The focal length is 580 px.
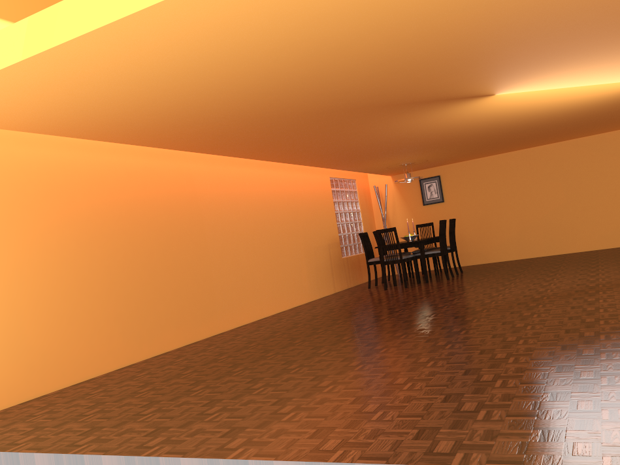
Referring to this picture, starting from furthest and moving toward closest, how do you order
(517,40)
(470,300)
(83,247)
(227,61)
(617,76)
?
(470,300)
(617,76)
(83,247)
(517,40)
(227,61)

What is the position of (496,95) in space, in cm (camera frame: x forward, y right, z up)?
(477, 154, 113)

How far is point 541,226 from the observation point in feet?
29.7

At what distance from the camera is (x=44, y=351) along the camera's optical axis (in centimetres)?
402

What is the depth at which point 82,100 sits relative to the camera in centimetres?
319

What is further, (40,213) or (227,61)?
(40,213)

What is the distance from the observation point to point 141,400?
3.33m

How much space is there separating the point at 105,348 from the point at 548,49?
3.80 m

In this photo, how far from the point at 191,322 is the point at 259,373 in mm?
2037

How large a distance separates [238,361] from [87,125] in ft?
6.17

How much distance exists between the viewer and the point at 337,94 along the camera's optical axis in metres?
3.92

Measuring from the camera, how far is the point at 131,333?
476 centimetres

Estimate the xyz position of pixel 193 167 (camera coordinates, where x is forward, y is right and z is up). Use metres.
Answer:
(5.84, -1.17, 0.65)

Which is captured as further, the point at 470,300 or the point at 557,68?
the point at 470,300

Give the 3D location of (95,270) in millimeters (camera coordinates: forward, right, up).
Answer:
(4522, -1677, -298)

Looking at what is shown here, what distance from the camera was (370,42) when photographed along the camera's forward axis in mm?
2983

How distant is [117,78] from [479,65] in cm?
225

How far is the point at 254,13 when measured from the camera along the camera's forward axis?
7.87ft

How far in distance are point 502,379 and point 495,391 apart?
19cm

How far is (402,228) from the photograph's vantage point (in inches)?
396

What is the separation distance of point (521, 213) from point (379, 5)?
24.1ft

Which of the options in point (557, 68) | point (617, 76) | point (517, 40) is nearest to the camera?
point (517, 40)

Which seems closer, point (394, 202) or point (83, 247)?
point (83, 247)
